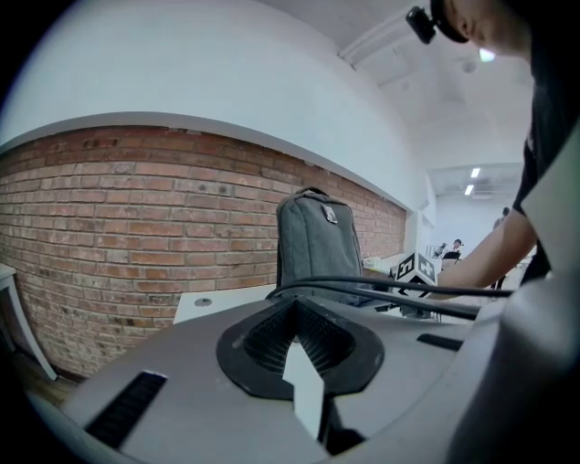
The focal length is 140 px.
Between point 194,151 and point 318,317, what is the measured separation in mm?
682

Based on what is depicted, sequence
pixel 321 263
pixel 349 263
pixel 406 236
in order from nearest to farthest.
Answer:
pixel 321 263 → pixel 349 263 → pixel 406 236

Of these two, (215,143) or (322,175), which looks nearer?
(215,143)

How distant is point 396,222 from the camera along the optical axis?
5.051ft

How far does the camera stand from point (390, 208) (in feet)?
4.586

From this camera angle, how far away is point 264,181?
62.7cm

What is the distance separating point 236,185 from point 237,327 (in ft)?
1.956

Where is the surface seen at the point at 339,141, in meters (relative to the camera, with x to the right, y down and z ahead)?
(0.275, -0.509, 0.662)

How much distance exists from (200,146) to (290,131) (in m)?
0.386

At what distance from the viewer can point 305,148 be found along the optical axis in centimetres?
56.6

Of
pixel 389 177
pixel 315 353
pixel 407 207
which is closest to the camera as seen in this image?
pixel 315 353

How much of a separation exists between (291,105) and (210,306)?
89.4cm

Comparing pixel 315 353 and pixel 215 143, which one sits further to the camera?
pixel 215 143

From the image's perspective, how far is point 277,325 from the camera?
82mm

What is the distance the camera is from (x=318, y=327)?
7.9 cm

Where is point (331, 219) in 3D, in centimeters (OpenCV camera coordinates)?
(12.3, -3.7, 40.2)

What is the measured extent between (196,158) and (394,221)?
1.975 meters

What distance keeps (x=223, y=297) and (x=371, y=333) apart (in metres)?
0.579

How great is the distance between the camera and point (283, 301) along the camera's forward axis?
0.321 ft

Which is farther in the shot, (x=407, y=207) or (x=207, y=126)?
(x=407, y=207)

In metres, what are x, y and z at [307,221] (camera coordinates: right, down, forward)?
(0.044, -0.027, 0.349)

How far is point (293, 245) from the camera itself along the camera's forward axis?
0.321m

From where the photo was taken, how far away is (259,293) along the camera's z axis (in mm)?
575
